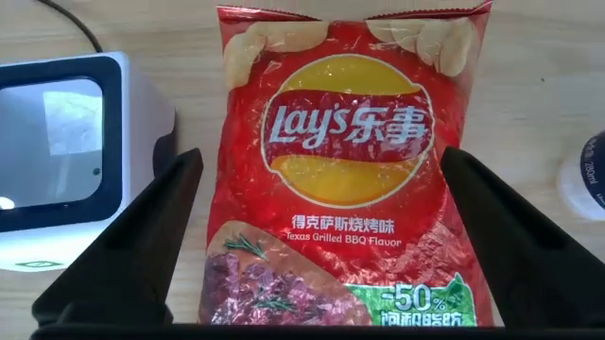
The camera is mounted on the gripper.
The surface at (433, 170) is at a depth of 15.1 centimetres.
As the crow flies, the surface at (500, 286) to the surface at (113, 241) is 10.3 centimetres.
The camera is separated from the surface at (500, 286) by 8.6 centimetres.
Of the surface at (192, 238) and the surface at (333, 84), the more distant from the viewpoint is the surface at (192, 238).
